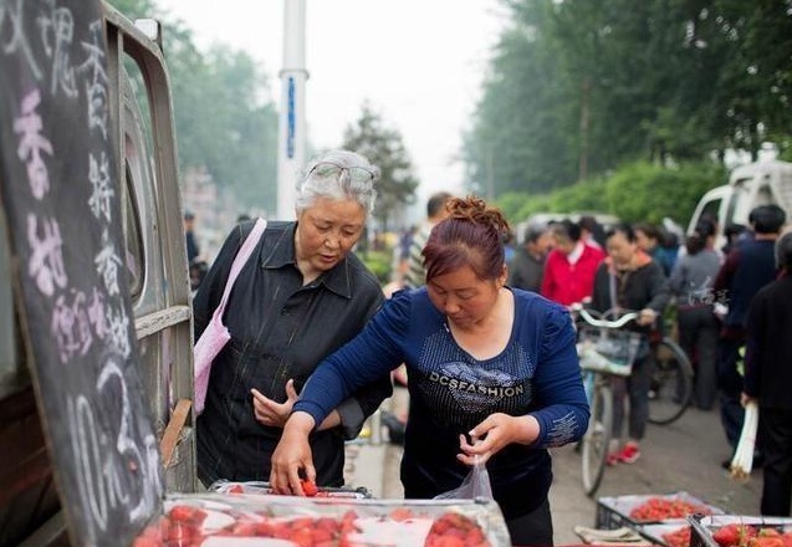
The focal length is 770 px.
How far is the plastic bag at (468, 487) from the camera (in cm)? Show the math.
Edges: (435, 497), (493, 499)
True size ≈ 15.2 cm
Size in the image = sqrt((493 - 435)^2 + (499 - 497)^2) = 58 px
Distance from the camera = focal length * true size / size in the image = 770 * 15.2 / 58 = 201.8 cm
